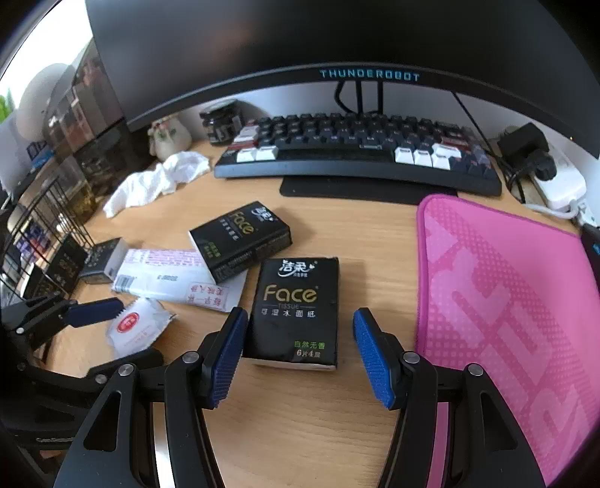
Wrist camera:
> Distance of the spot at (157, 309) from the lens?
The depth is 5.8 inches.
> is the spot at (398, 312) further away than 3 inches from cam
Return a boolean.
True
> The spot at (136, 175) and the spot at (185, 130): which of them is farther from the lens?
The more distant is the spot at (185, 130).
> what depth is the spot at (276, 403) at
I'd estimate 4.3 inches.
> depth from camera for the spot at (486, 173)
The spot at (486, 173) sits about 6.6 inches away.
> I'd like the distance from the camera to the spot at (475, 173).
6.7 inches, roughly.
